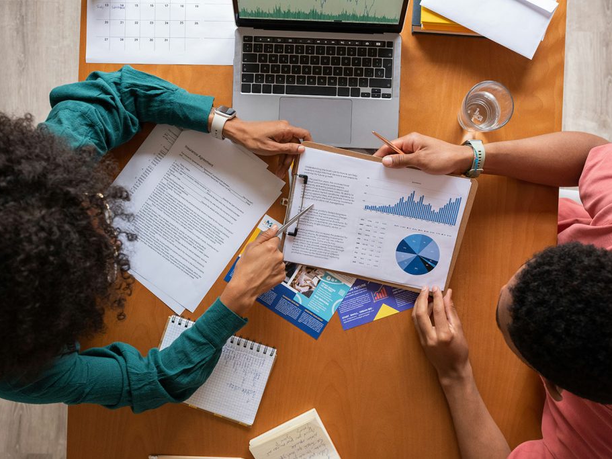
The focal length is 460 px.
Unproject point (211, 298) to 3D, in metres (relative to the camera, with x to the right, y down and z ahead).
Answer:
(-0.21, 0.15, 1.01)

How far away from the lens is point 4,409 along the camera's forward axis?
1.54 meters

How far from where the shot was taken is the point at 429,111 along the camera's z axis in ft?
3.38

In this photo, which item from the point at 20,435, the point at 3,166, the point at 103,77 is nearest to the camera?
the point at 3,166

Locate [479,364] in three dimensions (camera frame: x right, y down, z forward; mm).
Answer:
(379, 295, 1009)

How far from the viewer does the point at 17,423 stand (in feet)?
5.05

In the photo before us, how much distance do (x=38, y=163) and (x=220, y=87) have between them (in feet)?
1.56

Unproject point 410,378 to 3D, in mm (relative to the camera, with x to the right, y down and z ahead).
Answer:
(228, 324, 1002)

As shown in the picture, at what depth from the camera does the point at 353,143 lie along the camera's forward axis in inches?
40.4

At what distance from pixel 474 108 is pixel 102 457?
111cm

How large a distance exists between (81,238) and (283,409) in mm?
566

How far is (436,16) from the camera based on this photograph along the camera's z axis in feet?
3.28

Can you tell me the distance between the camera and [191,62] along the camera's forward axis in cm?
103

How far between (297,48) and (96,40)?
1.45ft

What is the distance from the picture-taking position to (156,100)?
96 cm

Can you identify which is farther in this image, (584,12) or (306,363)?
(584,12)

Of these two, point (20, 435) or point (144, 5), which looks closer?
point (144, 5)

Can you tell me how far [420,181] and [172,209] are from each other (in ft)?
1.77

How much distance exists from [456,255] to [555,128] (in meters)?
0.37

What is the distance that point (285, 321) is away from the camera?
100cm

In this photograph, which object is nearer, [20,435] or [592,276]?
[592,276]

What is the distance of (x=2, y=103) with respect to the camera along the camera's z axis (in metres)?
1.59

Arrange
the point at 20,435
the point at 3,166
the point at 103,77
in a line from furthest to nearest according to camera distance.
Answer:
the point at 20,435 > the point at 103,77 > the point at 3,166
